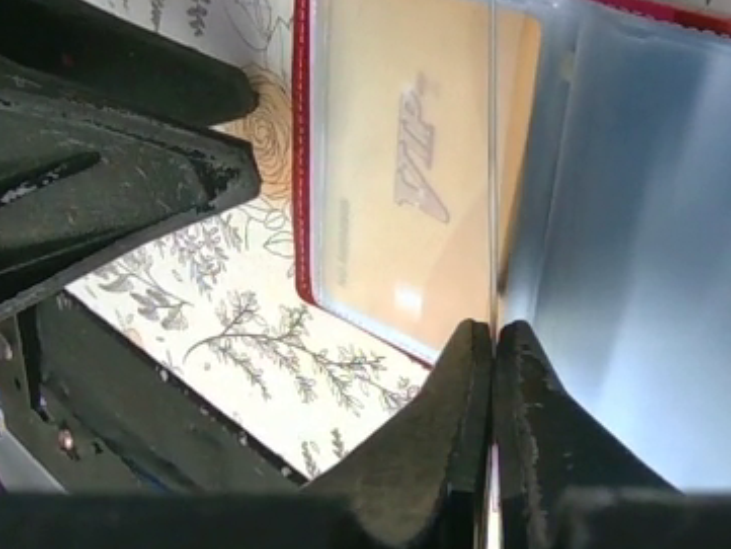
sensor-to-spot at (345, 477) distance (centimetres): 8
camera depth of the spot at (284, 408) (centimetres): 29
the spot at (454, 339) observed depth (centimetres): 13
